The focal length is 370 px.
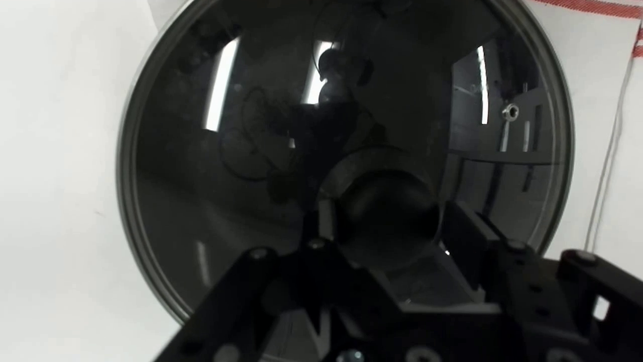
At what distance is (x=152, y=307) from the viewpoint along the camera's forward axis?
31.7 centimetres

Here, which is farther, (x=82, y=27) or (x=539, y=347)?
(x=82, y=27)

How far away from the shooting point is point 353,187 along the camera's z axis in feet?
0.509

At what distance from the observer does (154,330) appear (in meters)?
0.323

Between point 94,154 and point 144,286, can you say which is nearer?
point 94,154

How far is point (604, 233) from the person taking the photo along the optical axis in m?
0.369

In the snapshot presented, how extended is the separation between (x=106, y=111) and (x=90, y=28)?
0.058 m

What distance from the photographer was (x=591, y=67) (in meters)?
0.317

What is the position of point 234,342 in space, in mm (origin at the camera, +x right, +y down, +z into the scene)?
(-20, 37, 84)

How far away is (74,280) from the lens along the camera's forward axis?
30.1cm

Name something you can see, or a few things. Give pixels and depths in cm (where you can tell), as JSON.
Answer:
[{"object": "lid", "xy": [226, 166]}, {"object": "dark knob", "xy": [390, 201], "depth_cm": 15.1}]

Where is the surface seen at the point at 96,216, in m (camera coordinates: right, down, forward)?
(-0.179, 0.027, 0.290)

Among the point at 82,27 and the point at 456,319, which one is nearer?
the point at 456,319

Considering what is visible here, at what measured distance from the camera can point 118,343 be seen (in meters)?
0.322

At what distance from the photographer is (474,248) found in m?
0.138

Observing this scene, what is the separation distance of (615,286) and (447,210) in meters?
0.068

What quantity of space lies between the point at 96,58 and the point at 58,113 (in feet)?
0.164

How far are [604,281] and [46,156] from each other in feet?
1.101
